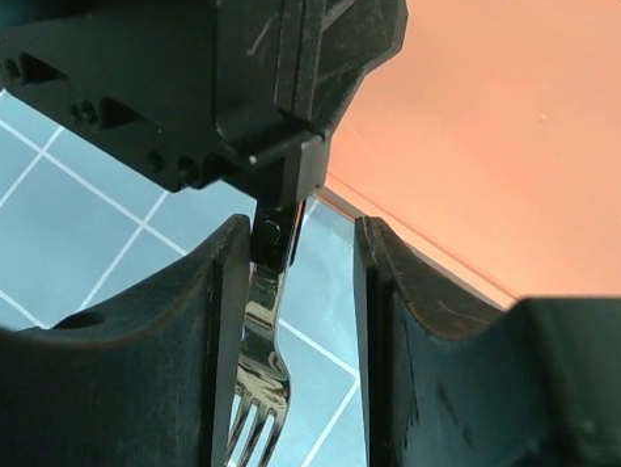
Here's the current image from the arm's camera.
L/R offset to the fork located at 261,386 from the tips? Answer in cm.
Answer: Around 1.7 cm to the left.
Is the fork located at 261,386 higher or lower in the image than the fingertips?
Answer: The fork located at 261,386 is lower in the image.
